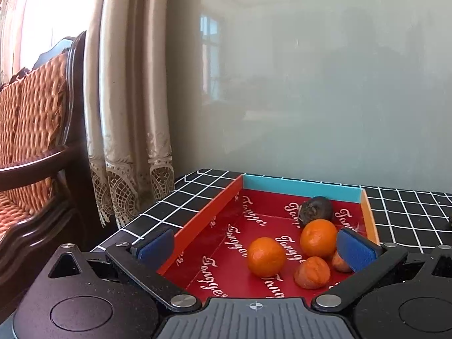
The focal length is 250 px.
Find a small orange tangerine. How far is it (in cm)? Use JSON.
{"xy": [266, 255], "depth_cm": 21.8}
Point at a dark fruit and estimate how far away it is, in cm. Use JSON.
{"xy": [318, 207], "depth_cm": 30.4}
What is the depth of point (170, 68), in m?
0.561
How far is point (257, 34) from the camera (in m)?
0.479
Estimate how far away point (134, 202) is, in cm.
52.7
